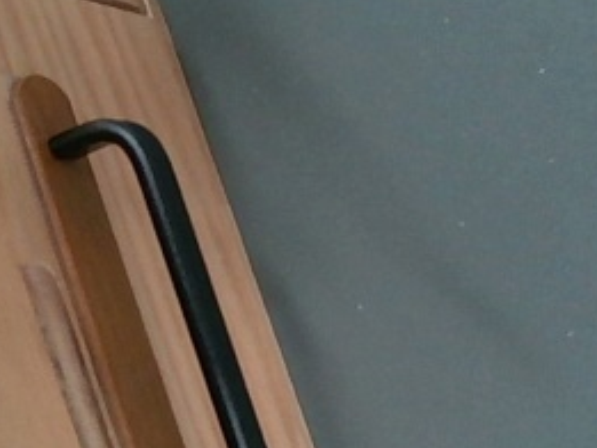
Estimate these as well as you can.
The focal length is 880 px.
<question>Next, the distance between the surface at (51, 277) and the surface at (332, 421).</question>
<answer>approx 18.1 cm</answer>
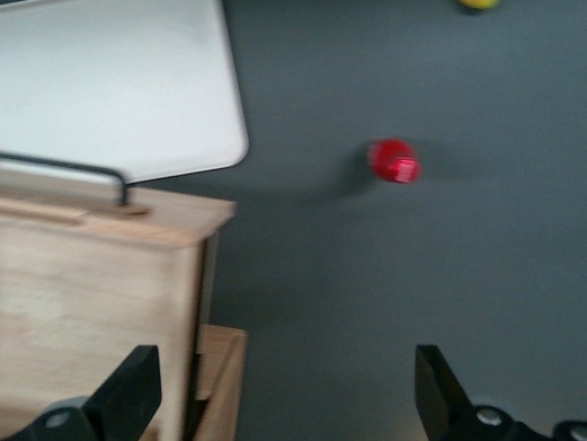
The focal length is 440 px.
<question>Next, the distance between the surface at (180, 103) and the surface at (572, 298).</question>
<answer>approx 66.8 cm</answer>
